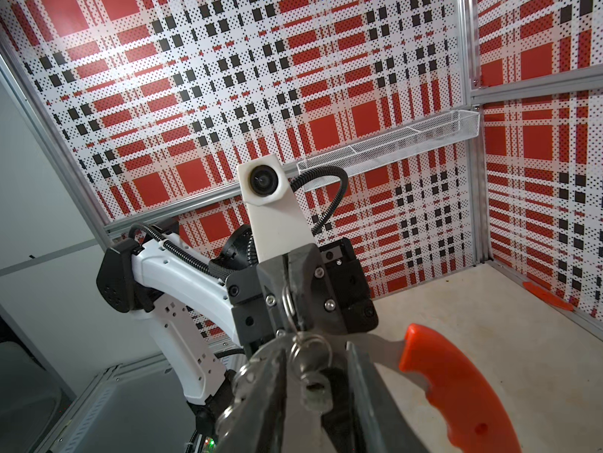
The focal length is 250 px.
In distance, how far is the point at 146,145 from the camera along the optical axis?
0.658 m

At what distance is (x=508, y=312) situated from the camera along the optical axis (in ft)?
1.890

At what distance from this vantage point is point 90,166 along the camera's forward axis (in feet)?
2.190

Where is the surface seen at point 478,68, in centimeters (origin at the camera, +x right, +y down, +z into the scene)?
(44.9, -37.5, 61.0)

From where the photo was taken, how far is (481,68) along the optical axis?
604mm

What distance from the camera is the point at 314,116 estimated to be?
2.145 ft

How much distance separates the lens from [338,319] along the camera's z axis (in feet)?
0.549

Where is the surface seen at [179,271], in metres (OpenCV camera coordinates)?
(-0.157, 0.054, 0.342)

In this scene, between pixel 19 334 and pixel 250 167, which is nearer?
pixel 250 167

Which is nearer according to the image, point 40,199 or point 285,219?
point 285,219

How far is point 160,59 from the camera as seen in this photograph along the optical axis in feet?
1.966

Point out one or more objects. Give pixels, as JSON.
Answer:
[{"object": "split ring", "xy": [308, 353]}, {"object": "small silver key", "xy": [316, 390]}]

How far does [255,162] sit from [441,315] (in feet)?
2.130

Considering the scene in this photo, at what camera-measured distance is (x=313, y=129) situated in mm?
664

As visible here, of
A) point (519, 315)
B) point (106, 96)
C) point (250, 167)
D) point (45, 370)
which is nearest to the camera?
point (250, 167)

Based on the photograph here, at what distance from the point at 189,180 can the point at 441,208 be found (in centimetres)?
73.3

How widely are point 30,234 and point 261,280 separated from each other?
2.959 feet

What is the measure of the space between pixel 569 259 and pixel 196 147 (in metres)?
0.925
